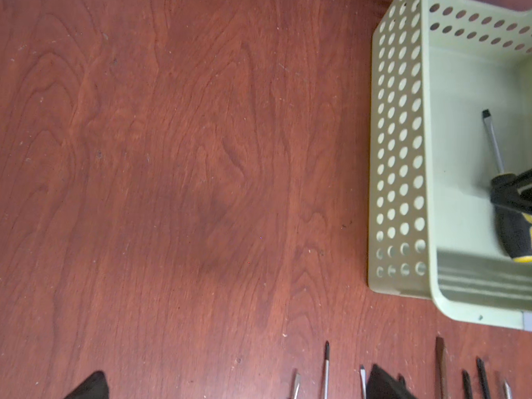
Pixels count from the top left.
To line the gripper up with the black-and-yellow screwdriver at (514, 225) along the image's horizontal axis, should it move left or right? Right.
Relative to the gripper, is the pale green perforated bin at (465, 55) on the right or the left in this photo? Right.
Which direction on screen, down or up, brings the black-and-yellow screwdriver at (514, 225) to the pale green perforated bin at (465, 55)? Up.
